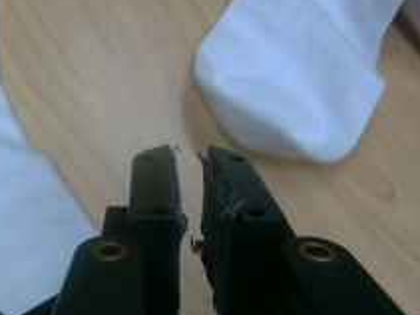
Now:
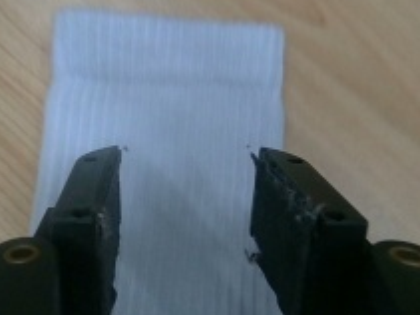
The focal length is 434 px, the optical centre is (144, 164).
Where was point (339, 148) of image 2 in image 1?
out of view
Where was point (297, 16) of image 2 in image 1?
out of view
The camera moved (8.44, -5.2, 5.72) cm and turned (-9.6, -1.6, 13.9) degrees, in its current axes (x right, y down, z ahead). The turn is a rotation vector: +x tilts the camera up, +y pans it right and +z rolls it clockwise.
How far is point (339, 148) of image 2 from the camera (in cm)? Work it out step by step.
In image 1: out of view, so can't triangulate
Estimated depth ~ 13.4 cm
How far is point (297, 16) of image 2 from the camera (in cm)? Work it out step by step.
In image 1: out of view, so can't triangulate
Estimated depth ~ 14.5 cm
